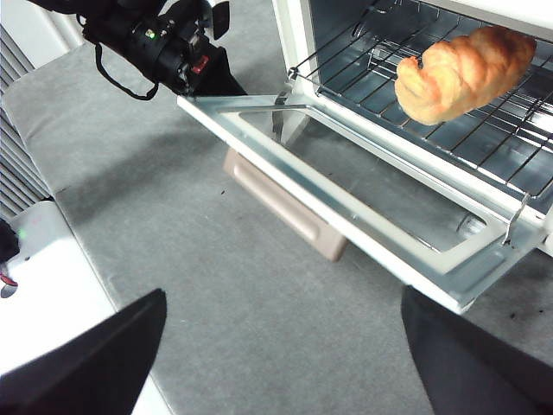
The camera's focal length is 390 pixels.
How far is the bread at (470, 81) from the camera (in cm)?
31.0
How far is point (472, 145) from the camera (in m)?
0.396
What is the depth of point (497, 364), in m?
0.077
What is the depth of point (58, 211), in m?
0.478
